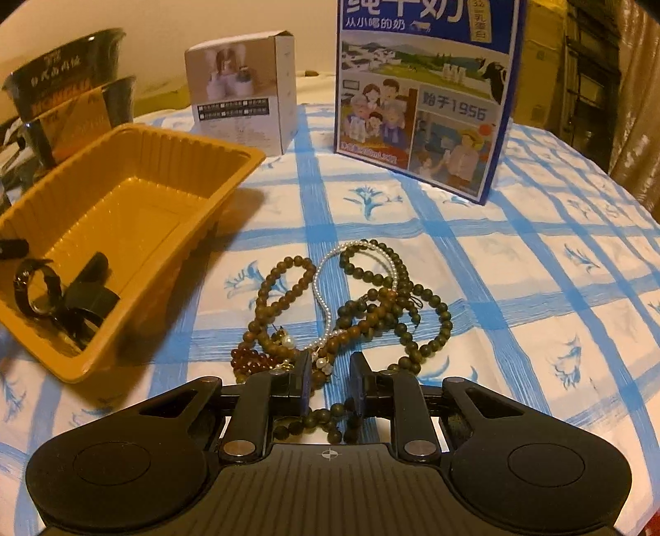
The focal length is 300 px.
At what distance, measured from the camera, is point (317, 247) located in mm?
268

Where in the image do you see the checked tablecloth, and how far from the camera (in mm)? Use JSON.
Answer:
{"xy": [536, 264], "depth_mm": 256}

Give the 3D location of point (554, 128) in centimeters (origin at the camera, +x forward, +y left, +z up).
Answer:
(96.2, -99.8, 69.3)

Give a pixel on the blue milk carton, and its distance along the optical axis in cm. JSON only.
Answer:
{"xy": [425, 91], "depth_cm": 28.9}

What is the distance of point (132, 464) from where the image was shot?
44mm

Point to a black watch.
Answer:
(54,297)

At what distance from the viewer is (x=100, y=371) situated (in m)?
0.174

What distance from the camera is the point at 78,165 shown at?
9.22 inches

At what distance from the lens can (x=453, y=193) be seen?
347 millimetres

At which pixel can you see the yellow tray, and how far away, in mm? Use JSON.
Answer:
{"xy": [136, 198], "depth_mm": 303}

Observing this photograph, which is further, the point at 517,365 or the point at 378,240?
the point at 378,240

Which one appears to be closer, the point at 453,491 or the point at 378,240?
the point at 453,491

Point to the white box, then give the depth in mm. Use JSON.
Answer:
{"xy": [243, 91], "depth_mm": 346}

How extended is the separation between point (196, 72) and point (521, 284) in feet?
1.543

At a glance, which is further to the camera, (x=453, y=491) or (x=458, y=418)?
(x=458, y=418)

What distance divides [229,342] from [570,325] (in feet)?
0.897

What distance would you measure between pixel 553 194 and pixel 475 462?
1.597 ft

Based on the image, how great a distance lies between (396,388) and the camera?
3.38 inches

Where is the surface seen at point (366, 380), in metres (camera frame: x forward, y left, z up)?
(0.098, -0.012, -0.031)

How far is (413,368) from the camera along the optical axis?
0.586ft

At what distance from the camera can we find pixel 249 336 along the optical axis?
193 millimetres

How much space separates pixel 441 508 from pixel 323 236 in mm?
254
